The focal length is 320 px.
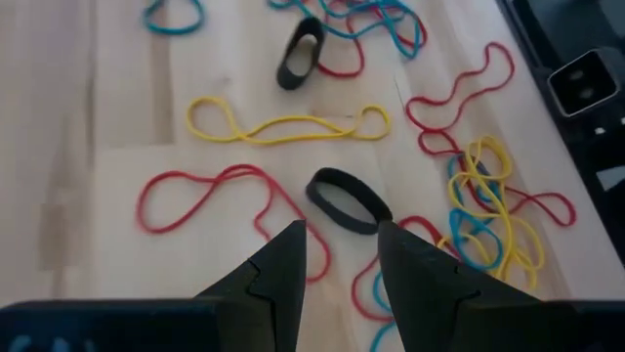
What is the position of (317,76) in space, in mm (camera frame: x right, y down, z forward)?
(2, -76, 235)

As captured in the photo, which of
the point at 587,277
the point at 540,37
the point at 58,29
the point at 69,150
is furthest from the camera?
the point at 540,37

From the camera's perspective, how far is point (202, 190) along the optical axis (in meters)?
0.186

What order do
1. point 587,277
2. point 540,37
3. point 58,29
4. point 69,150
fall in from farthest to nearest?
point 540,37 → point 587,277 → point 58,29 → point 69,150

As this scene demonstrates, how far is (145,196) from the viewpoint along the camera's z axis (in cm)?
17.7

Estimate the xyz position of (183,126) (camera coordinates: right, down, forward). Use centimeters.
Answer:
(-8.2, -3.3, 19.6)

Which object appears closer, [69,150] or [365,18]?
[69,150]

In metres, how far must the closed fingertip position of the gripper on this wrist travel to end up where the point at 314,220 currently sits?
0.088

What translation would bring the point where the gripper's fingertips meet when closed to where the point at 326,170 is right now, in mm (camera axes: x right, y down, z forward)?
(-3, -24, 89)

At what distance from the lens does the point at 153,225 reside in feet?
0.566

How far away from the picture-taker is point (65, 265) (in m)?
0.156

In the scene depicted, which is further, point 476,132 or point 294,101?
point 476,132

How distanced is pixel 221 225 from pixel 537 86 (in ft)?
1.010

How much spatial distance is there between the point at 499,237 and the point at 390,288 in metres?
0.172

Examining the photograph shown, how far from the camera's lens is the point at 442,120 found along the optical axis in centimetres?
25.1

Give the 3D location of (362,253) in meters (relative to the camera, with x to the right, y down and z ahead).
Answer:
(0.030, 0.046, 0.197)

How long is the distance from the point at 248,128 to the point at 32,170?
4.63 inches

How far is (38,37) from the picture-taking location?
0.192 metres

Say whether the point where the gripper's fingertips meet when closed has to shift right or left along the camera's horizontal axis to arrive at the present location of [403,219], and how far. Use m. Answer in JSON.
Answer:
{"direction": "right", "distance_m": 0.049}

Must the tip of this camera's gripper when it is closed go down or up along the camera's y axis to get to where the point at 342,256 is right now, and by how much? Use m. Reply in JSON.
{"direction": "down", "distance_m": 0.028}

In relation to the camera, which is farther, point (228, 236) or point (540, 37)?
point (540, 37)

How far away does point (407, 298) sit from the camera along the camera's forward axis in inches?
3.19

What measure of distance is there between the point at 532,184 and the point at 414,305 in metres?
0.233

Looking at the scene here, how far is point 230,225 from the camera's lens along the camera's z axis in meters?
0.183

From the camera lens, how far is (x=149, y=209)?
17.5 centimetres

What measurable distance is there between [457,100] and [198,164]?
211 millimetres

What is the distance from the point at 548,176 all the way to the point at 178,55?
301mm
